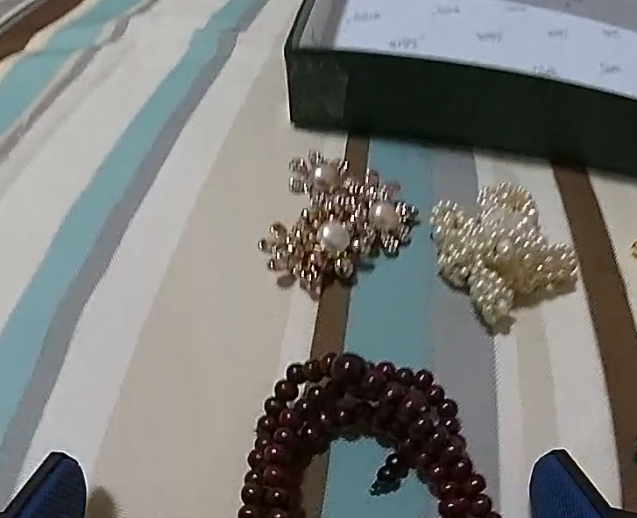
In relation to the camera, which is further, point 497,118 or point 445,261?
point 497,118

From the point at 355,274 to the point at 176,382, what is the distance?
0.199ft

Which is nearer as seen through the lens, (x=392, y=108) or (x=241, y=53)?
(x=392, y=108)

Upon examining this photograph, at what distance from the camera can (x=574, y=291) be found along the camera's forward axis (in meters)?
0.16

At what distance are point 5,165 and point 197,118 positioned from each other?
8.6 cm

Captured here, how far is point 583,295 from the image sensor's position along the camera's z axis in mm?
156

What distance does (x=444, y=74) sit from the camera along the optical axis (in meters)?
0.19

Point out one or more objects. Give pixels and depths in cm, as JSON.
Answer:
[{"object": "empty green tray", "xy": [573, 115], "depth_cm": 18.8}, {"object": "gold pearl brooch", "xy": [341, 237], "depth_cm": 15.5}]

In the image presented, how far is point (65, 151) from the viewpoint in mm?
206

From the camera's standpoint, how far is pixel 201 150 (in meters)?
0.20

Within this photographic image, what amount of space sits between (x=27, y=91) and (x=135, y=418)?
0.684 ft

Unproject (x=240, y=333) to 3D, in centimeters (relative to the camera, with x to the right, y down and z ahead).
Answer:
(-2.1, 2.0, 14.4)

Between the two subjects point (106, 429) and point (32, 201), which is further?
point (32, 201)

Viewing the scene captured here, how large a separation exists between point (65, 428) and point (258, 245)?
75mm

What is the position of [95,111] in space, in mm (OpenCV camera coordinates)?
(-101, -69, 227)

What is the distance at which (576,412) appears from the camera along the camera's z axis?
0.419 feet

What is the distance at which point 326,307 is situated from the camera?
0.15 metres

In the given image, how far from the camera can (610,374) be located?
13.6 cm
